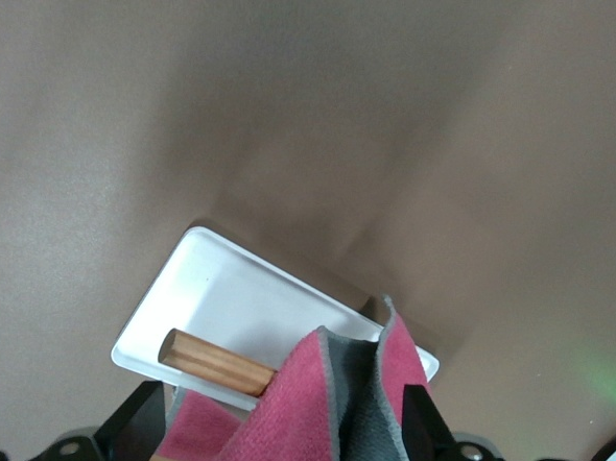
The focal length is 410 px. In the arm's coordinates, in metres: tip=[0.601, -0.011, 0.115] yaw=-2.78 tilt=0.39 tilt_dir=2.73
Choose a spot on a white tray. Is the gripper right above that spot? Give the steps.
White tray: pixel (232, 302)
Spot straight below the gripper: (283, 405)
Offset right in the image: about -0.008 m
Offset up in the image: about -0.008 m (measured in the arm's xy plane; from this camera angle, the point appears above the landing spot)
Image right, in the arm's axes = (cos(yaw), sin(yaw)) = (cos(-2.78), sin(-2.78)) = (-0.935, -0.354)
Image up, in the arm's axes = (-sin(yaw), cos(yaw)) = (0.354, -0.935)
Move = offset right * image right + offset up * image up = -0.008 * (-0.935, -0.354) + (-0.008) * (0.354, -0.935) = (0.005, 0.010) m
Goal = tip + move = (0.601, -0.011) + (0.005, 0.010) = (0.606, -0.001) m
Length of the move = sqrt(0.005^2 + 0.010^2) = 0.011 m
Lined up (within 0.02 m)? 0.011 < 0.02, so yes
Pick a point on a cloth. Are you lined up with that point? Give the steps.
Cloth: pixel (316, 417)
Spot straight below the gripper: (283, 405)
Offset right in the image: about 0.014 m
Offset up in the image: about -0.008 m
Image right, in the arm's axes = (cos(yaw), sin(yaw)) = (cos(-2.78), sin(-2.78)) = (-0.935, -0.354)
Image up, in the arm's axes = (-sin(yaw), cos(yaw)) = (0.354, -0.935)
Move = offset right * image right + offset up * image up = 0.014 * (-0.935, -0.354) + (-0.008) * (0.354, -0.935) = (-0.016, 0.003) m
Goal = tip + move = (0.601, -0.011) + (-0.016, 0.003) = (0.585, -0.008) m
Length of the move = sqrt((-0.016)^2 + 0.003^2) = 0.016 m
Lined up (within 0.02 m)? 0.016 < 0.02, so yes
